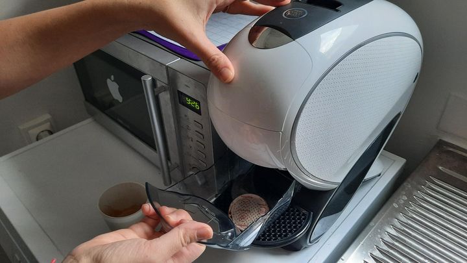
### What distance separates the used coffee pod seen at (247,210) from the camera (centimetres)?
74cm

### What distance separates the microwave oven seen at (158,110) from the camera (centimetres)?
81cm

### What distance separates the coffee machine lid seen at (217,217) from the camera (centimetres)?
71cm

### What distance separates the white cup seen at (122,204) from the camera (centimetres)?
82cm

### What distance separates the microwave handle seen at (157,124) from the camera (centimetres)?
79cm

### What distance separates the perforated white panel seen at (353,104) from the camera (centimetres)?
64cm

